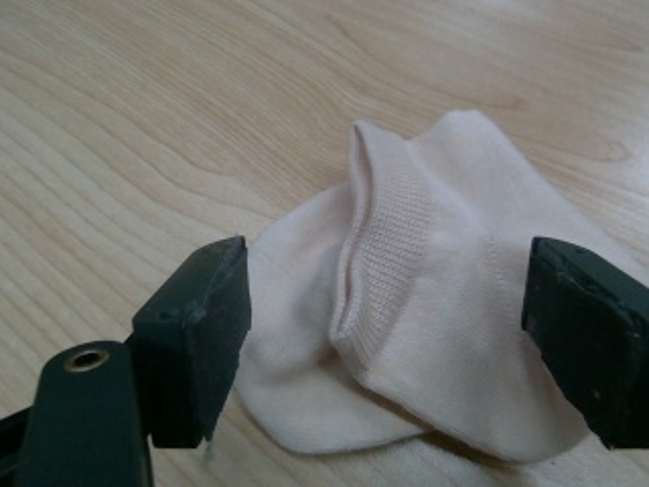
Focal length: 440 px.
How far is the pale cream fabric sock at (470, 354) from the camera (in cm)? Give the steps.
Physical size ≈ 8.9 cm
Endpoints: (299, 210), (575, 443)
Apparent size = √((575 − 299)² + (443 − 210)²) = 361 px
Depth = focal length × physical size / apparent size = 440 × 8.9 / 361 = 10.8 cm
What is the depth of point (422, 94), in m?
0.172
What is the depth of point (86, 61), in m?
0.189
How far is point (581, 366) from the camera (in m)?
0.076
